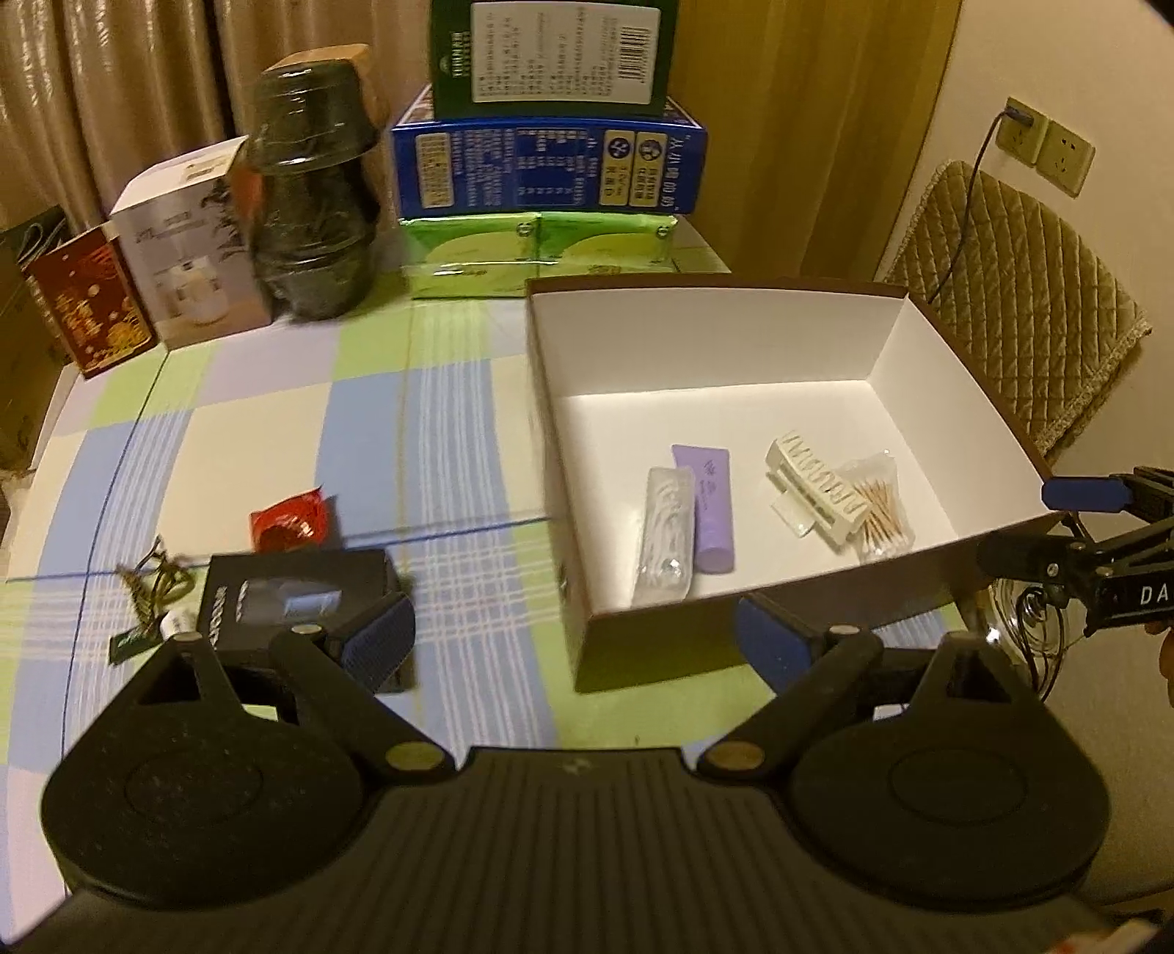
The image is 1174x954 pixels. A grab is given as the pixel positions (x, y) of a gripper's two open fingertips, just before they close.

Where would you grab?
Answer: [[159, 589], [169, 544]]

